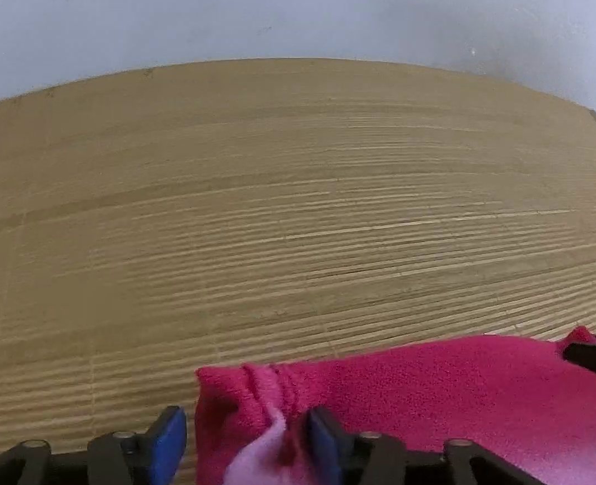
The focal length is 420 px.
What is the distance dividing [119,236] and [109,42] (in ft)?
1.293

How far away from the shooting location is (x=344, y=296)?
0.243 meters

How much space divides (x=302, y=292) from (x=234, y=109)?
0.839 ft

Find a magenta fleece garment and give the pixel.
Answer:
(442, 396)

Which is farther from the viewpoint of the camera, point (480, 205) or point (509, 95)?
point (509, 95)

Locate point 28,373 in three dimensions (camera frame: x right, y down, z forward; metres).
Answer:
(-0.142, 0.066, 0.175)

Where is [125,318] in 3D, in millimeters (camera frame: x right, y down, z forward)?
(-95, 41, 211)

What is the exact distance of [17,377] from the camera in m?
0.172

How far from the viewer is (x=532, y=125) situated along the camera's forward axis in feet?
1.749

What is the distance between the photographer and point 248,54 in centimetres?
57.2

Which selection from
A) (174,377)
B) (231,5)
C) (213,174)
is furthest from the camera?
(231,5)

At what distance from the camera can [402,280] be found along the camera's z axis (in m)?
0.259

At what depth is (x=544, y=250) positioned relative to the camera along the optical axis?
12.29 inches

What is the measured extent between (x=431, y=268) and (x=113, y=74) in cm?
48.0

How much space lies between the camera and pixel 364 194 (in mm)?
325

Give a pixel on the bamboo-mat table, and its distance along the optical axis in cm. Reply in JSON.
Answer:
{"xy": [248, 202], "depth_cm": 30.0}

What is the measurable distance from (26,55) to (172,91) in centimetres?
24.5

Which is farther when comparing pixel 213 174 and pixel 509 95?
pixel 509 95

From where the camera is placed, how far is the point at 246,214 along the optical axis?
0.290 m
